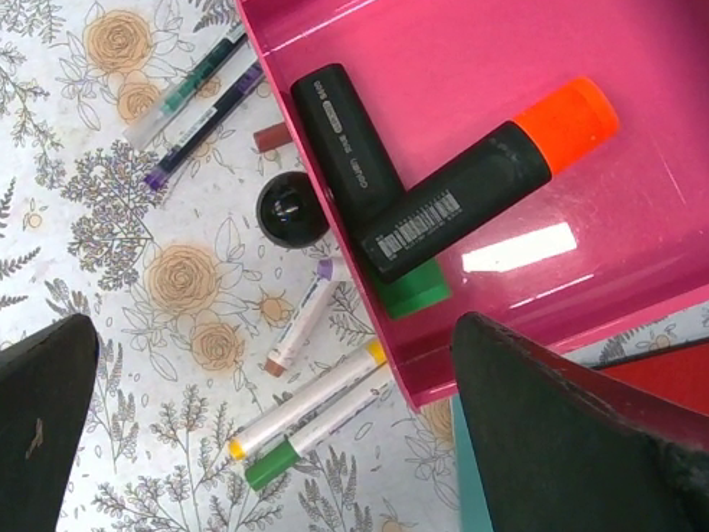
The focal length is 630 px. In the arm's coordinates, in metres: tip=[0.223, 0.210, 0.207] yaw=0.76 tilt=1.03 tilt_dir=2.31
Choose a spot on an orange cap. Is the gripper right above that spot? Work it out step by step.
Orange cap: at (569, 121)
Going straight down, the gripper lands at: (266, 339)
Error right in the picture: about 0.110 m
Error up in the picture: about 0.076 m
Picture right, in the arm's axes = (cos(yaw), sin(yaw)) = (cos(0.76), sin(0.76)) = (0.725, 0.689)
Picture up, in the arm's axes = (-sin(yaw), cos(yaw)) = (-0.689, 0.725)
Move = error right * picture right + error up * picture up = 0.110 * (0.725, 0.689) + 0.076 * (-0.689, 0.725) = (0.027, 0.131) m
New position = tip + move = (0.223, 0.210) + (0.027, 0.131) = (0.250, 0.341) m
Length of the move = sqrt(0.027^2 + 0.131^2) = 0.134 m
Lined up (within 0.02 m)? 0.134 >= 0.02, so no
